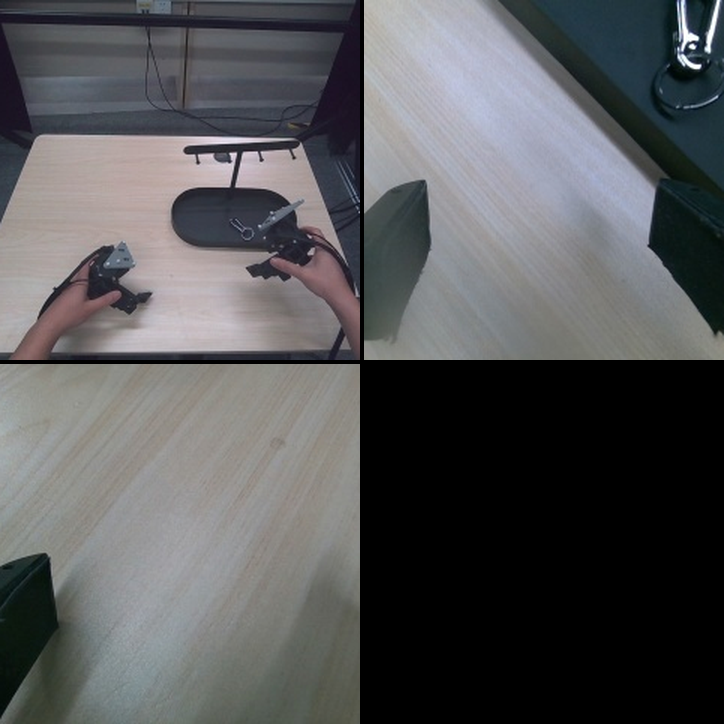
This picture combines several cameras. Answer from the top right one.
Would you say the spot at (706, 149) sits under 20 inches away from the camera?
yes
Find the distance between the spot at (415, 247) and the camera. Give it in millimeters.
about 85 millimeters
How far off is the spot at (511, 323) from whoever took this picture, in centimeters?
about 15 centimeters
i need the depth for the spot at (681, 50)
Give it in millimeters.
about 159 millimeters
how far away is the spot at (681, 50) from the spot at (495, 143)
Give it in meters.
about 0.10 meters
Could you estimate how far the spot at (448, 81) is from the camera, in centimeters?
about 16 centimeters
